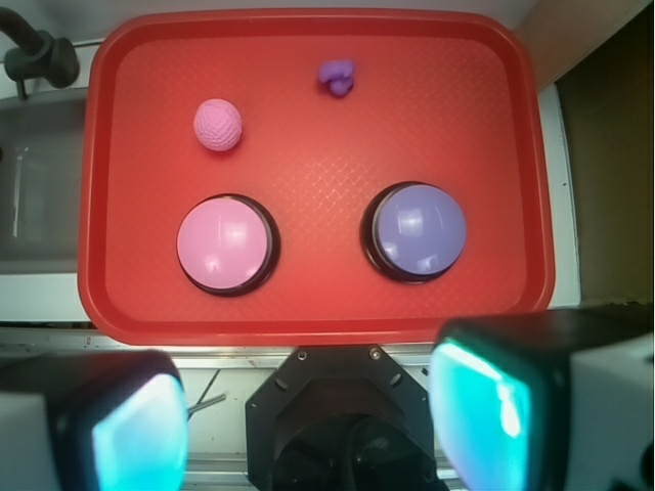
Operator: Is there a pink ball in this image? Reply YES or NO.
Robot: YES
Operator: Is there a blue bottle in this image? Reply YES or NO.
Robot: NO
Operator: Depth to the red tray at (308, 322), please. In inches, please. Answer in a sentence.
Robot: The depth is 11.3 inches.
Operator: Give a pixel on a small purple toy, and its distance along the optical axis in inches.
Robot: (337, 77), 11.1 inches
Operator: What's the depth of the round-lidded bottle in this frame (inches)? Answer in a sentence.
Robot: I can't see the round-lidded bottle here.
Operator: If I'm looking through this camera, how far away is the purple button (inches)? Answer in a sentence.
Robot: Its depth is about 10.4 inches.
